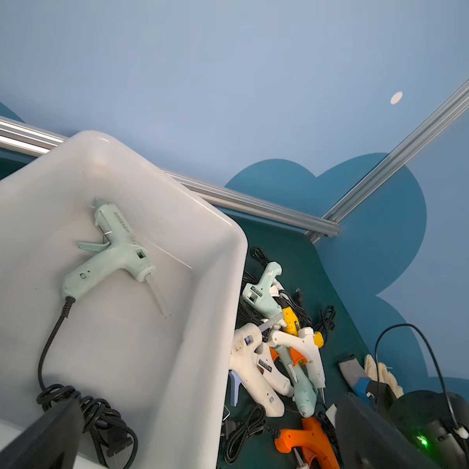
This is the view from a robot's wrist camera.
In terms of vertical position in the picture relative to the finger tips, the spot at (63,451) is further down.
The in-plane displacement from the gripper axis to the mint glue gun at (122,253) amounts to 0.132 metres to the left and 0.092 metres down.
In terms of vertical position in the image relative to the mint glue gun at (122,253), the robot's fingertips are further down.
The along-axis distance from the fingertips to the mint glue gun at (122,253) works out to 0.290 metres.
